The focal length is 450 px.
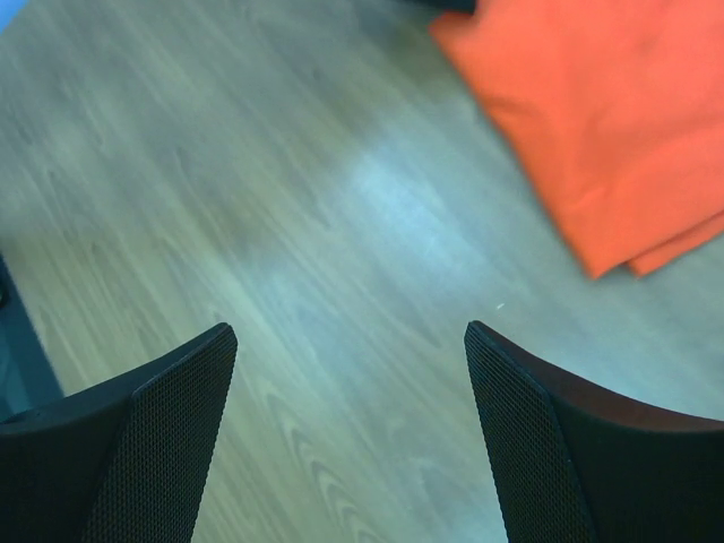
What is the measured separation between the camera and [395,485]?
0.324 metres

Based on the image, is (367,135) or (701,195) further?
(367,135)

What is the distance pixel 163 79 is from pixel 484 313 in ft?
1.304

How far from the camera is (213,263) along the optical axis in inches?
15.87

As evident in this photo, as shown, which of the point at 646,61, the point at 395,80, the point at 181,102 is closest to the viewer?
the point at 646,61

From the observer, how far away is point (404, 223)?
1.160 ft

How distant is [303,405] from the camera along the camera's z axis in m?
0.355

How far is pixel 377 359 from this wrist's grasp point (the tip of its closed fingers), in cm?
19.9

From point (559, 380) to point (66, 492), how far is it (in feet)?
0.299

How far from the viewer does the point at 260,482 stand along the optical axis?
0.357 metres

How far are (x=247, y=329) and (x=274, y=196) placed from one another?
0.389 ft

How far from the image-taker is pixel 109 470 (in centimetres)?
7.8

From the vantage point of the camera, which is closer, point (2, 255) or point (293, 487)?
point (293, 487)

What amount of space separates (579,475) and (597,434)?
0.011 metres

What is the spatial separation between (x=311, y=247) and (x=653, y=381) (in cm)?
26.4

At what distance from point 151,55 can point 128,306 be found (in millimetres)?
266

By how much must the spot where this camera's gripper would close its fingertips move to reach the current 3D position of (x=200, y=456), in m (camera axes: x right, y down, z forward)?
(-0.039, 0.030, -0.030)

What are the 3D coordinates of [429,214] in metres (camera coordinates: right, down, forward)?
(0.050, -0.047, 0.349)

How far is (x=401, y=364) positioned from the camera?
1.103 ft

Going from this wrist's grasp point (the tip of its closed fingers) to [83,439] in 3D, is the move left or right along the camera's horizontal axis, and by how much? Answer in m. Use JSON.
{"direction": "left", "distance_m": 0.040}

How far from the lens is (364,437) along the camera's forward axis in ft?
1.103

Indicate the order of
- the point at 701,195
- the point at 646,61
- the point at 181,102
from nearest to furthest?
the point at 701,195, the point at 646,61, the point at 181,102

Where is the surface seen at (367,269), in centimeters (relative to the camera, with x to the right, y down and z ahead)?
(0.2, -0.4, 35.6)

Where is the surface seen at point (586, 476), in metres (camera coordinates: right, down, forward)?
(0.035, 0.032, 0.069)

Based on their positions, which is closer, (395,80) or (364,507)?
(364,507)

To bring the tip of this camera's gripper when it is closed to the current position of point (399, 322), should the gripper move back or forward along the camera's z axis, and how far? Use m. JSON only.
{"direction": "forward", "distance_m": 0.193}

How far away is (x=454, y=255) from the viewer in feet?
1.107
